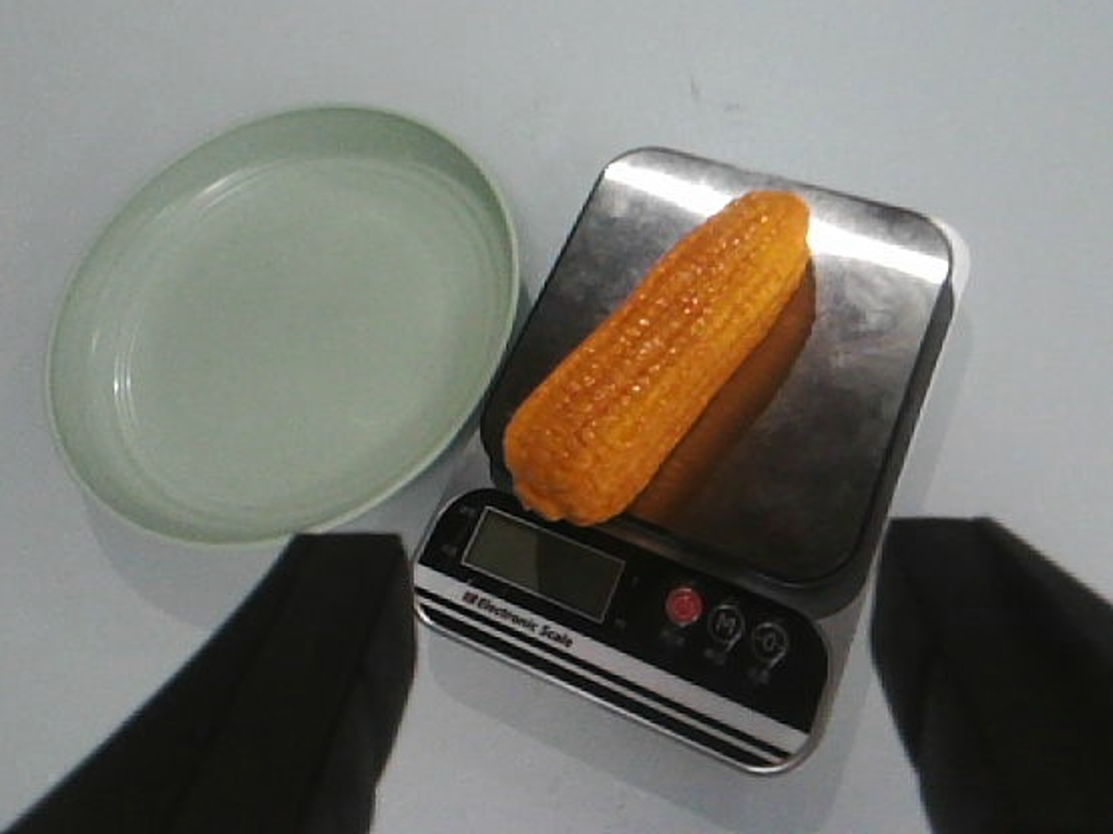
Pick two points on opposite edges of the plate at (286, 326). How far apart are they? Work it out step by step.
Actual size ≈ 19.2 cm
Edges: (106, 506), (462, 150)
Size in the image = sqrt((462 - 106)^2 + (506 - 150)^2) = 503 px
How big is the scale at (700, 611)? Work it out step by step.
Actual size ≈ 19.4 cm
Edges: (592, 700), (823, 189)
Size in the image = sqrt((823 - 592)^2 + (700 - 189)^2) = 561 px
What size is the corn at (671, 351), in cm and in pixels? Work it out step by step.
Actual size ≈ 13.4 cm
Edges: (527, 505), (806, 208)
Size in the image = sqrt((806 - 527)^2 + (505 - 208)^2) = 407 px
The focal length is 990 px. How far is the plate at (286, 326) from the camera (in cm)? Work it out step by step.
Depth = focal length * actual size / size in the image = 990 * 19.2 / 503 = 37.8 cm
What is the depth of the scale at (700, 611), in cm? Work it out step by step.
Depth = focal length * actual size / size in the image = 990 * 19.4 / 561 = 34.2 cm
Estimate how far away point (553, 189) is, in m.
0.43
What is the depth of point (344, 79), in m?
0.48
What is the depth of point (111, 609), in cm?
38.0
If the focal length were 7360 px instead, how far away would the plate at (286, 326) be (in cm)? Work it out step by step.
Depth = focal length * actual size / size in the image = 7360 * 19.2 / 503 = 280.9 cm
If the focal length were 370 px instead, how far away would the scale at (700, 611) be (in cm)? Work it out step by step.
Depth = focal length * actual size / size in the image = 370 * 19.4 / 561 = 12.8 cm
